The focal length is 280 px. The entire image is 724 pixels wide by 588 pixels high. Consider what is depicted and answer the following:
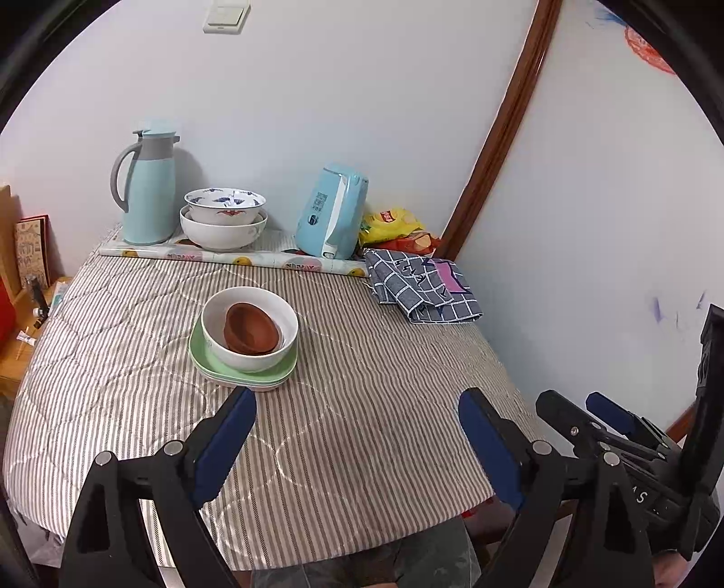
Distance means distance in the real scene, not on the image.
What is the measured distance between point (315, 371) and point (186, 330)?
0.203 metres

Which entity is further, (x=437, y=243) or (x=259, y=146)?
(x=437, y=243)

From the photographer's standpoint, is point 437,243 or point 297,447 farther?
point 437,243

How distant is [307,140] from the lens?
0.558 metres

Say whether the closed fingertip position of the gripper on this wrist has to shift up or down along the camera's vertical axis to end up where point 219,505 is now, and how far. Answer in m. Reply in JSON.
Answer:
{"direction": "down", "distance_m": 0.157}

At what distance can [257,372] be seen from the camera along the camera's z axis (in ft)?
1.007

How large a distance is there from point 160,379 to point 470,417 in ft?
1.141

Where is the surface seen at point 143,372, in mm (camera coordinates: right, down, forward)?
(-275, 74, 274)

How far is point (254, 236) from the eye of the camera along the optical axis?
518 mm

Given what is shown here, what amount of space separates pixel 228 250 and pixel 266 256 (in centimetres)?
8.1

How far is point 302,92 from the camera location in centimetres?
47.2

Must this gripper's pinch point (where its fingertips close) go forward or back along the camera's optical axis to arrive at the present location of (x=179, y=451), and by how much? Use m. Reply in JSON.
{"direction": "back", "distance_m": 0.063}

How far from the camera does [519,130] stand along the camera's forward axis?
58.7 cm

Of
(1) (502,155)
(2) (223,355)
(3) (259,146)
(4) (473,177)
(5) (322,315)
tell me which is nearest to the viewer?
(2) (223,355)

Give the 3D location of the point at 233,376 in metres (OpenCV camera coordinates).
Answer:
(-0.142, 0.071, 0.291)

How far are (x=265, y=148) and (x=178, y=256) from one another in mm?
317

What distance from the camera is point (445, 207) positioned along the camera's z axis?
2.636 feet

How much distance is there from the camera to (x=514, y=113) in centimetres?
56.6

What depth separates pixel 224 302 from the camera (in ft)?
1.091

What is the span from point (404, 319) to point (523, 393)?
1.307 ft

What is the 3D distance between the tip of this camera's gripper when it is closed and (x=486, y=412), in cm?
6.2

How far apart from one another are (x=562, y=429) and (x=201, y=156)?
0.744m

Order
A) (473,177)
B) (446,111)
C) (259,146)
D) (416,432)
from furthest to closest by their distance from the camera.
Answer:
(473,177) > (446,111) > (259,146) > (416,432)

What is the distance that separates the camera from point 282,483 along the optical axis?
250 millimetres

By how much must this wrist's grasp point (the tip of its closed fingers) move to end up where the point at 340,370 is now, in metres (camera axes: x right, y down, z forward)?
(-0.025, 0.047, 0.275)

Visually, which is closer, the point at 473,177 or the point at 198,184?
the point at 198,184

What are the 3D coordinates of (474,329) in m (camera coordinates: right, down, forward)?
(0.286, 0.037, 0.635)
